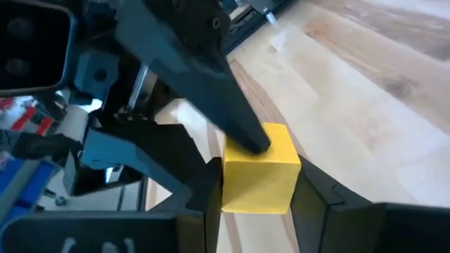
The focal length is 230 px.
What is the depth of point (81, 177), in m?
0.143
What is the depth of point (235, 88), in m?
0.088
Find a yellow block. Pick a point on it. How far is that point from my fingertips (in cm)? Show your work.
Where the fingertips would meet: pixel (249, 167), depth ≈ 10.9 cm
Yellow block: pixel (260, 169), depth ≈ 8.4 cm
Forward = object depth − fingertip depth = 8.4 − 10.9 = -2.5 cm
Right of the fingertips ≈ 0.2 cm
Down from the fingertips ≈ -0.4 cm
Total distance = √(forward² + right² + down²) = √((-2.5)² + 0.2² + (-0.4)²) = 2.5 cm
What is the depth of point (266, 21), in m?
0.407
